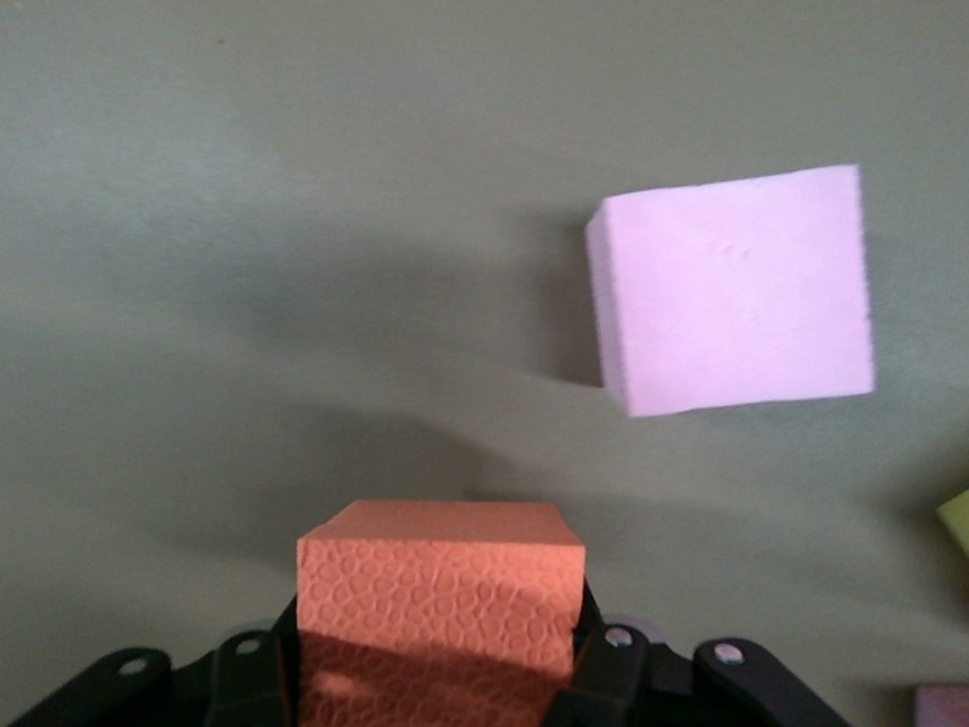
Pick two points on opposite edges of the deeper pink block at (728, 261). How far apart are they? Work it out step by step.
Actual span ~ 5.8 cm
Endpoints: (721, 184), (743, 404)
Span in pixels = sqrt((743 - 721)**2 + (404 - 184)**2) = 221 px
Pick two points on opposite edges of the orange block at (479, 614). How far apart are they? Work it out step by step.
Actual span ~ 5.7 cm
Endpoints: (299, 614), (577, 614)
Span in pixels = 577 - 299 = 278 px
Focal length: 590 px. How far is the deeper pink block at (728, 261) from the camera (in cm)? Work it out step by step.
Depth = focal length * actual span / span in pixels = 590 * 5.8 / 221 = 15.5 cm
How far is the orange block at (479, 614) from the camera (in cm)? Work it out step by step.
Depth = focal length * actual span / span in pixels = 590 * 5.7 / 278 = 12.1 cm
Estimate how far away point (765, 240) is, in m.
0.150
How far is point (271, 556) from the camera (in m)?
0.234
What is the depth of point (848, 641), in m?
0.217
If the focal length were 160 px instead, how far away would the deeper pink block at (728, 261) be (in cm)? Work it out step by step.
Depth = focal length * actual span / span in pixels = 160 * 5.8 / 221 = 4.2 cm
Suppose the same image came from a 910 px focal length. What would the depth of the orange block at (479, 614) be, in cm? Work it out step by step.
Depth = focal length * actual span / span in pixels = 910 * 5.7 / 278 = 18.7 cm
